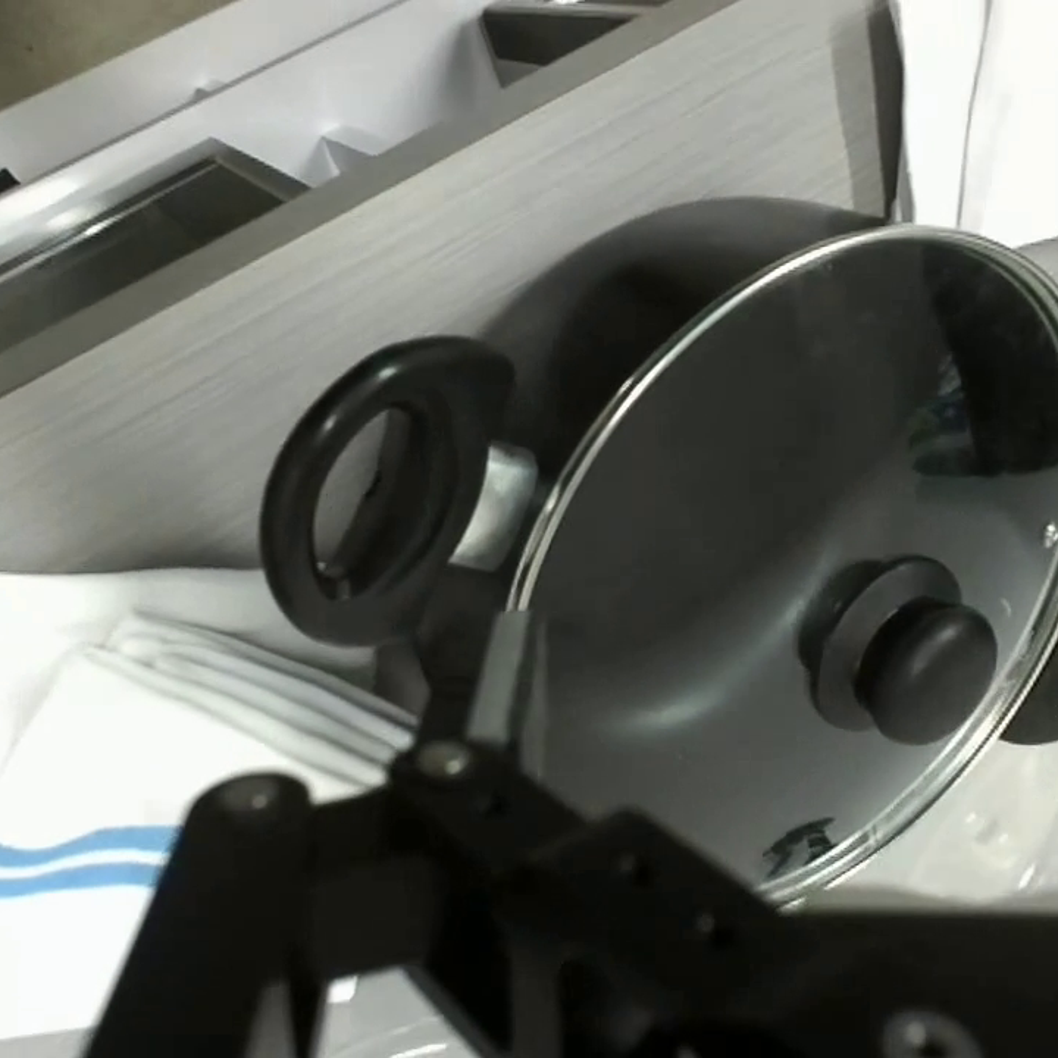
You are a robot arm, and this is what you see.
Counting pixel columns from the left edge, does the rounded black knob at x=929, y=663 sit in a lower-numbered column than the handle at x=432, y=379?
=> no
To keep a tool well away from the rounded black knob at x=929, y=663, on which side of the handle at x=432, y=379 should it wait, right or left in the image?
=> left
Which is safer from a crop that removes the bottom part of the photo, the handle at x=432, y=379 or the rounded black knob at x=929, y=663?
=> the handle
